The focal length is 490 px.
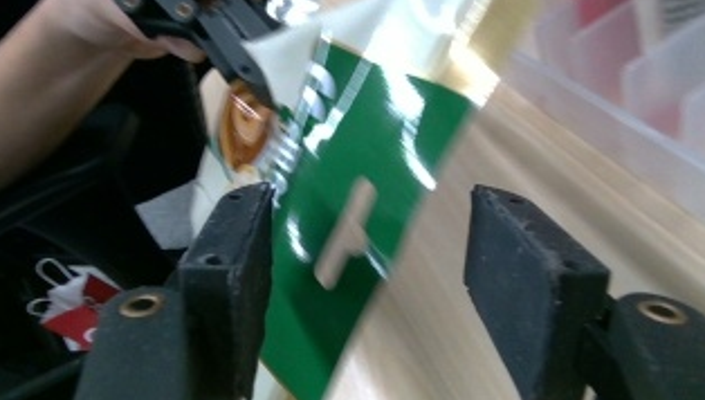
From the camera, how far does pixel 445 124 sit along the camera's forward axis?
0.385 ft

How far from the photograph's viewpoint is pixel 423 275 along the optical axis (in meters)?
0.241

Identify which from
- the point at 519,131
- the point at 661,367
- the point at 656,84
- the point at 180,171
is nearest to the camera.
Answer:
the point at 661,367

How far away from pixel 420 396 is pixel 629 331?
0.155 m

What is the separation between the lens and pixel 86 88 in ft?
1.097

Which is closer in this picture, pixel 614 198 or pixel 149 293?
pixel 149 293

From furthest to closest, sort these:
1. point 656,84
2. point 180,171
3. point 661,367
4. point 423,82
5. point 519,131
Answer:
point 180,171
point 519,131
point 656,84
point 423,82
point 661,367

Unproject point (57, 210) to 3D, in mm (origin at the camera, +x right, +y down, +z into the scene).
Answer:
(-258, 9, 410)

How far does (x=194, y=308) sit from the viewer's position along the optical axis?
0.225ft

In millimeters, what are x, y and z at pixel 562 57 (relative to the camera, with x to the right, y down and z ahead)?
(92, -63, 218)

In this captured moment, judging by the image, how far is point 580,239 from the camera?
0.700 feet

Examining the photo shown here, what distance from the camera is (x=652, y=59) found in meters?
0.173

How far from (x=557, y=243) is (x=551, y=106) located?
182mm

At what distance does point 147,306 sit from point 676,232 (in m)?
0.202

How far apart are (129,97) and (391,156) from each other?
3.744 ft

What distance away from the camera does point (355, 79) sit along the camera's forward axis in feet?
0.432

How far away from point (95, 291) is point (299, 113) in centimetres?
110.8

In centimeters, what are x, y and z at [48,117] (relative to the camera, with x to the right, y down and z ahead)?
(-22.6, -6.1, 34.6)

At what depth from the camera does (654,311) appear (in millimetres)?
71

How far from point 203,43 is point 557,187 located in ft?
0.558

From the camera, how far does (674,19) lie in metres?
0.171

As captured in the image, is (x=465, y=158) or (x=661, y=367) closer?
(x=661, y=367)

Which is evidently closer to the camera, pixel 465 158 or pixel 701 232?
pixel 701 232
